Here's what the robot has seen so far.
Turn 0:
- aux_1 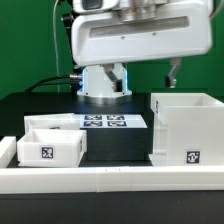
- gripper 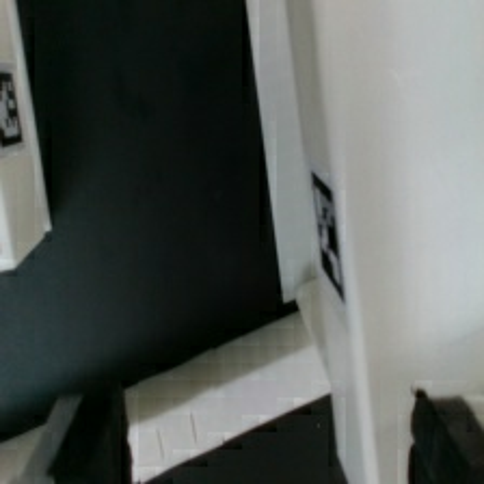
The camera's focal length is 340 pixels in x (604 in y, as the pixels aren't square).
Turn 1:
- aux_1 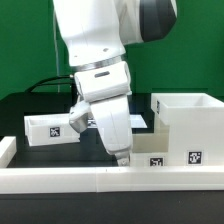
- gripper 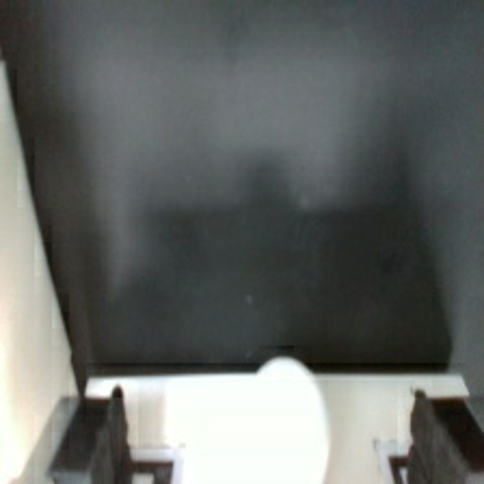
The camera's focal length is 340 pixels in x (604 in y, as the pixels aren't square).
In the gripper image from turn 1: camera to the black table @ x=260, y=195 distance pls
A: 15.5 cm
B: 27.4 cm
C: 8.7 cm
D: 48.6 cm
C
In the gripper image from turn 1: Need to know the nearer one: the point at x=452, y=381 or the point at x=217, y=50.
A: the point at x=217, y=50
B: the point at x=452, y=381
A
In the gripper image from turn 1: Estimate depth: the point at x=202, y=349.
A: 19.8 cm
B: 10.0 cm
B
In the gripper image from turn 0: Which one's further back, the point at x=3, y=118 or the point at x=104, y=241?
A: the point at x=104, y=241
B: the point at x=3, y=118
A
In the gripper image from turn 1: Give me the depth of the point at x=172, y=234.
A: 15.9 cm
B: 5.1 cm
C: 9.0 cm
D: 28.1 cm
C
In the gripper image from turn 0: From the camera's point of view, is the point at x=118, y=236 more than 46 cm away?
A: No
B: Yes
A
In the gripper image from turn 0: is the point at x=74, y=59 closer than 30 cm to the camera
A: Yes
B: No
A
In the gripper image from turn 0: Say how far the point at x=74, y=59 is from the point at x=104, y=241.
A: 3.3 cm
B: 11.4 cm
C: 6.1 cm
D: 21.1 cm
C
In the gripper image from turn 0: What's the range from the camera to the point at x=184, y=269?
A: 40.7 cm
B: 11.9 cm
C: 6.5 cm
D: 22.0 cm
D
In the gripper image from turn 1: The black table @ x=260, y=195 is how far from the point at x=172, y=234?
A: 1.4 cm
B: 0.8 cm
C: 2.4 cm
C
